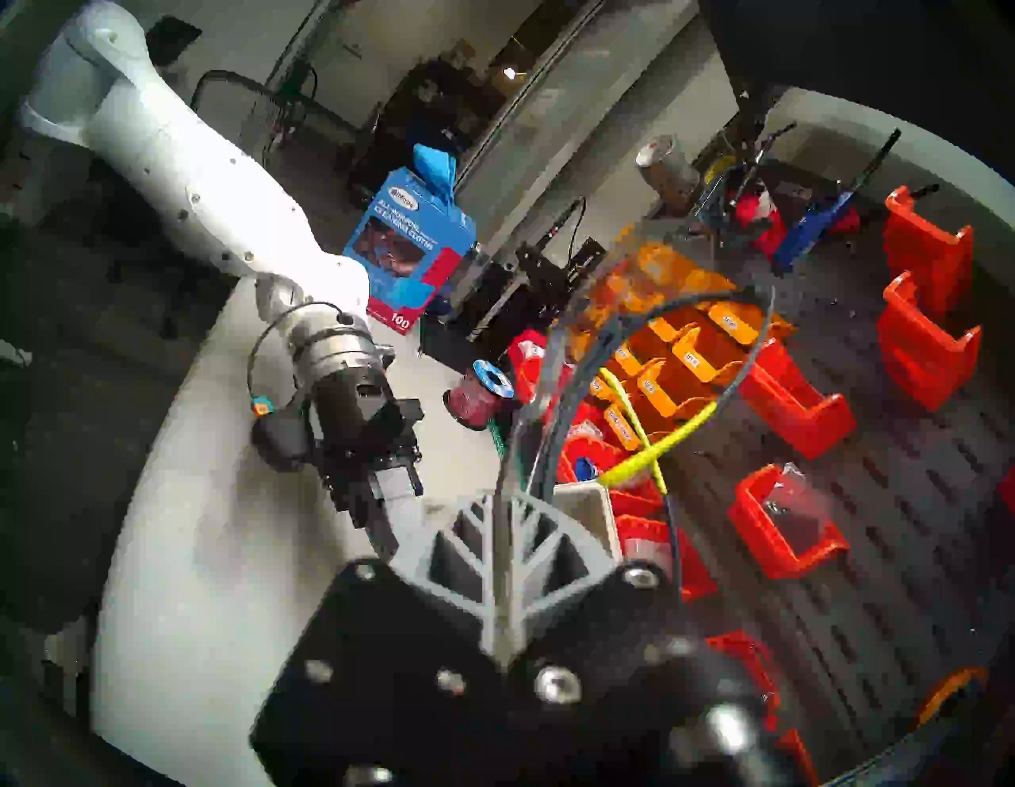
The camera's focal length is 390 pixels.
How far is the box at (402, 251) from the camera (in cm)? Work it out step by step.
True size ≈ 17.5 cm
Edges: (360, 220), (443, 282)
Apparent size = sqrt((443 - 360)^2 + (282 - 220)^2) = 104 px
Depth = focal length * true size / apparent size = 390 * 17.5 / 104 = 65.6 cm
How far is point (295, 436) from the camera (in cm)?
26.4
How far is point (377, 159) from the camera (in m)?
3.465
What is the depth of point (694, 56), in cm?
108.2
